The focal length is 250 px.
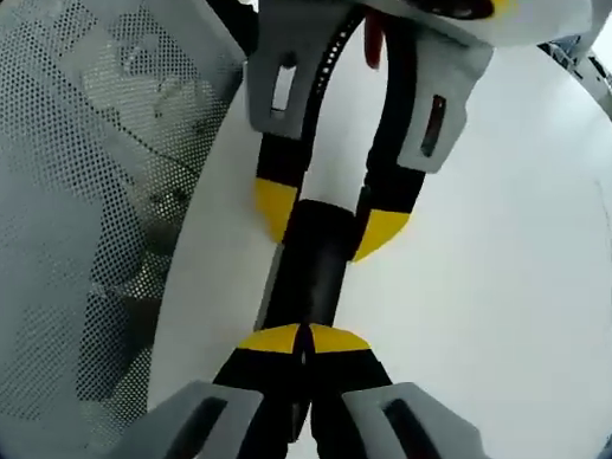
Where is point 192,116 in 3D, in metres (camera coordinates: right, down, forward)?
(-0.100, -0.097, 0.186)

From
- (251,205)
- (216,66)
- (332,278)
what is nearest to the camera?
(332,278)

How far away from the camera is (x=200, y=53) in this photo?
0.550 ft

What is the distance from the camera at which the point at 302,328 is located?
0.113 metres

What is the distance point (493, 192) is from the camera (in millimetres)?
171

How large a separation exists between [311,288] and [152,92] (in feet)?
0.614

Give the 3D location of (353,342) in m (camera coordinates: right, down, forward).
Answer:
(0.019, 0.045, 0.090)

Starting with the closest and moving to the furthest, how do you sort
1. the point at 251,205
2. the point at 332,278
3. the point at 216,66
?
1. the point at 332,278
2. the point at 251,205
3. the point at 216,66

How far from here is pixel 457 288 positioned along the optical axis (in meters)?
0.148

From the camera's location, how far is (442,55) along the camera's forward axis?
0.209 ft

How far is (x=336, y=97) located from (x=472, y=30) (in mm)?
158

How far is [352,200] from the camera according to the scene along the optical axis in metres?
0.165

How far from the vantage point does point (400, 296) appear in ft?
0.483

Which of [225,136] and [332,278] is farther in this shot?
[225,136]

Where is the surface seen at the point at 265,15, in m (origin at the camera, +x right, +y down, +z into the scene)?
(-0.014, -0.074, 0.063)

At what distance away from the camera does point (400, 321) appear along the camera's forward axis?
143mm

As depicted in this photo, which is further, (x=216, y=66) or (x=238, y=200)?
(x=216, y=66)

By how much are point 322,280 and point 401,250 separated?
60 millimetres

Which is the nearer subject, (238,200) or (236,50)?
(238,200)

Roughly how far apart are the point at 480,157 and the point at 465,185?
41mm

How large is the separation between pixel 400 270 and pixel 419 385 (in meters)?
0.082

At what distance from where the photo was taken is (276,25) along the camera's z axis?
66 millimetres
